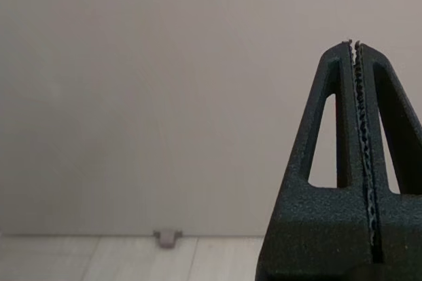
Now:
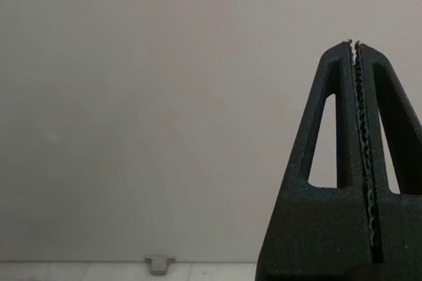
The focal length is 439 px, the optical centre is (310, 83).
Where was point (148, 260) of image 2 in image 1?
[157, 234]
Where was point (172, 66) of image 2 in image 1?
[182, 40]
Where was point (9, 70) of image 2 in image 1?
[33, 45]
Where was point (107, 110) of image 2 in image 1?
[121, 84]
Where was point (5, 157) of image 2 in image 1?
[25, 130]
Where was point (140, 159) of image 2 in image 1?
[151, 132]
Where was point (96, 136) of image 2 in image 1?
[110, 109]
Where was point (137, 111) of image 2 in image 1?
[149, 85]
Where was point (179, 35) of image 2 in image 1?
[189, 11]
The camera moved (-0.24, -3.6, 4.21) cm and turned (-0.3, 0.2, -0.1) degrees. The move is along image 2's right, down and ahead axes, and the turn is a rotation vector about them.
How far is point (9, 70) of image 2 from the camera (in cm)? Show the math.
In image 1: (33, 45)
Lens distortion: small
Corrected for the turn = (33, 45) rotated by (0.3, -0.2, 0.1) degrees = (31, 42)
Disparity in y = 42 - 70 = -28 px
Pixels from centre = 42 - 83 = -41 px
Depth = (focal length · move down - pixels from centre · move ahead) / disparity = (439 · (-3.6) - (-41) · 4.21) / (-28) = (-1580.4 - (-172.61)) / (-28) = -1407.79 / (-28) = 50.3 cm
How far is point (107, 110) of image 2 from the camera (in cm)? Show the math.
In image 1: (121, 84)
Lens distortion: small
Corrected for the turn = (121, 84) rotated by (0.3, -0.2, 0.1) degrees = (119, 81)
Disparity in y = 81 - 110 = -29 px
Pixels from centre = 81 - 83 = -2 px
Depth = (focal length · move down - pixels from centre · move ahead) / disparity = (439 · (-3.6) - (-2) · 4.21) / (-29) = (-1580.4 - (-8.42)) / (-29) = -1571.98 / (-29) = 54.2 cm
